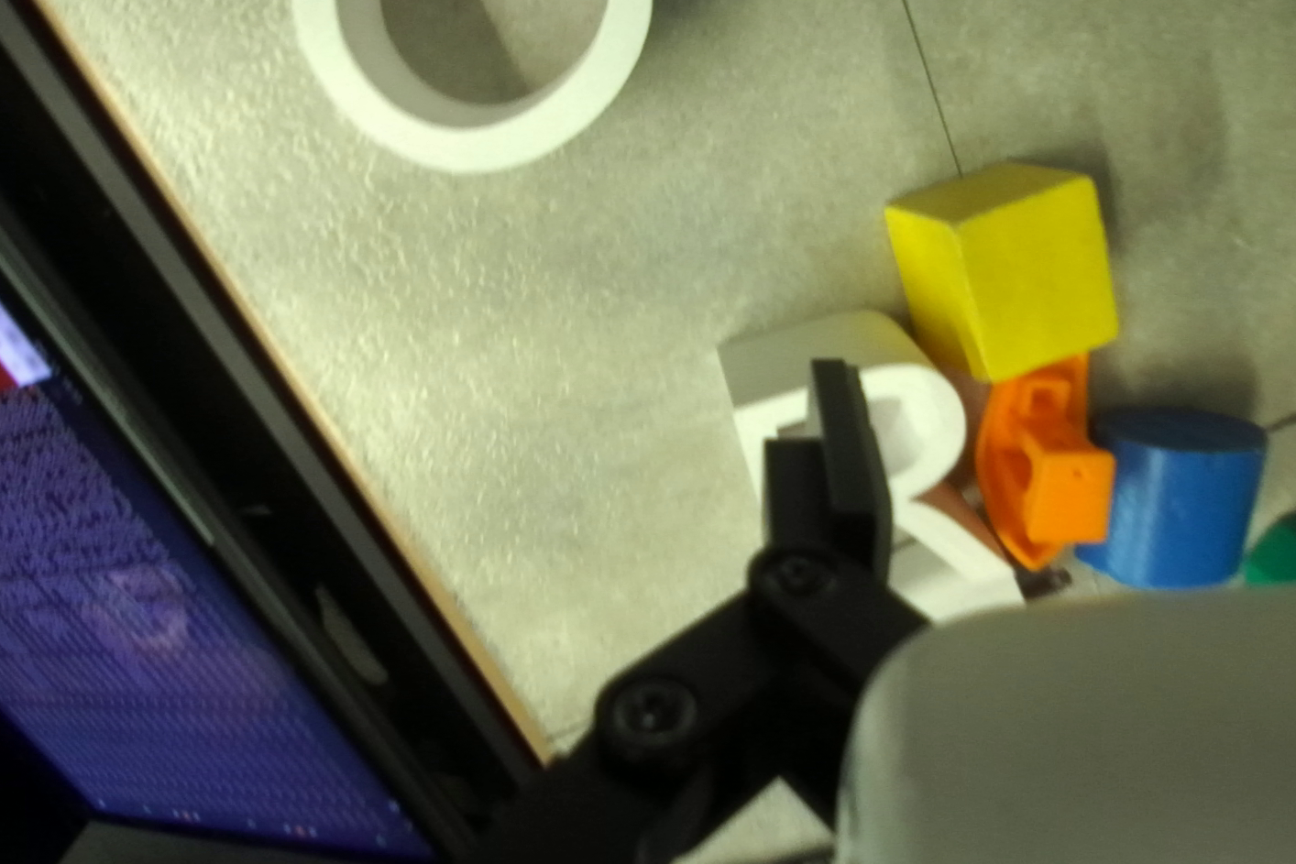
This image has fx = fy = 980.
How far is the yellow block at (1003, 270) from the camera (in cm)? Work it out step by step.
Actual size: about 4.7 cm
Endpoints: (907, 296), (1105, 244)
Apparent size = sqrt((1105 - 907)^2 + (296 - 244)^2) = 205 px
Distance from the camera = focal length * actual size / apparent size = 980 * 4.7 / 205 = 22.5 cm
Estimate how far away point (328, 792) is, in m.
0.282
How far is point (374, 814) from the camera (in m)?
0.278
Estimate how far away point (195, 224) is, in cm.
22.7
